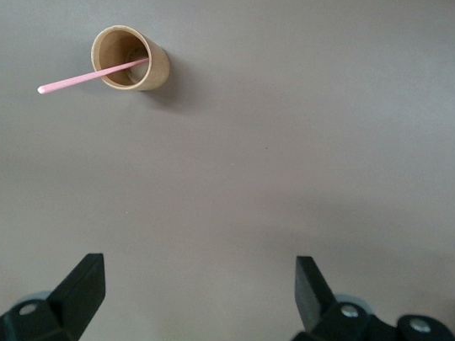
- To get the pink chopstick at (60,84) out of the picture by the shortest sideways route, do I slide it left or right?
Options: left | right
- left
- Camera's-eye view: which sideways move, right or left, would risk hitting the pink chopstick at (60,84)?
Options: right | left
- left
